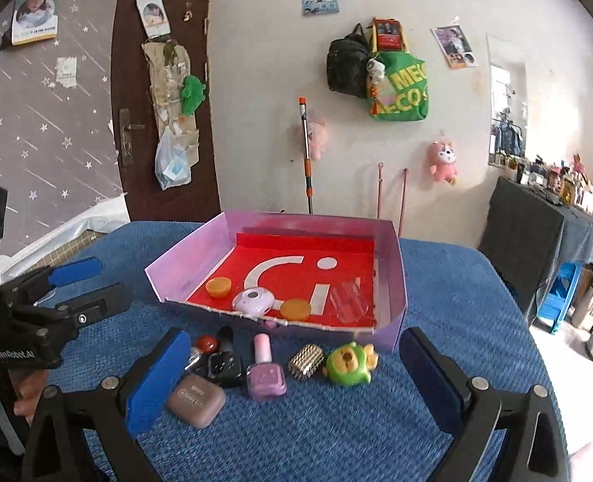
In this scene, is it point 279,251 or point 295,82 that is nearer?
point 279,251

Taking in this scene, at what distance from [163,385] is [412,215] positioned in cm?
157.0

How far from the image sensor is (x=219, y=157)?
158.6 cm

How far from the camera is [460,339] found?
245 millimetres

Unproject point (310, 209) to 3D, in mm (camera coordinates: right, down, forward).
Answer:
(78, -181, 1437)

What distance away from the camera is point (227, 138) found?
1516mm

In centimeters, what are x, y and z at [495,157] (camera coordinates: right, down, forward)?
(121.1, -53.3, 113.0)

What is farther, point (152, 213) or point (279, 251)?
point (152, 213)

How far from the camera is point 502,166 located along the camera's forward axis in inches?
44.69

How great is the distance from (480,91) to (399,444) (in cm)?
167.7

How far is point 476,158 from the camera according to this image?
1.18 m

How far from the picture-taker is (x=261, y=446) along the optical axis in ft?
0.52

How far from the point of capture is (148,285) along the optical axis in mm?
378

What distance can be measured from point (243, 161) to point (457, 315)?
60.03 inches

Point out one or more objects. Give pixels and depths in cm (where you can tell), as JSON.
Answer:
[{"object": "mop", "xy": [307, 157], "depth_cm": 132.3}, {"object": "brown case", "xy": [197, 399], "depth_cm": 18.3}, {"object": "gold spiky roller", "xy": [303, 362], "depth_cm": 22.0}, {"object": "door", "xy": [131, 59]}, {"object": "pink nail polish", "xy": [265, 373], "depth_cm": 21.3}, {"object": "white-pink round case", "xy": [253, 299], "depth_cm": 30.2}]

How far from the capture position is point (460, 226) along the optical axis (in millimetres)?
1369

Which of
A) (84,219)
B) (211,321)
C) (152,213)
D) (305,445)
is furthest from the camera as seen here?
(152,213)

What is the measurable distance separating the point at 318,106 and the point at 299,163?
0.37 meters
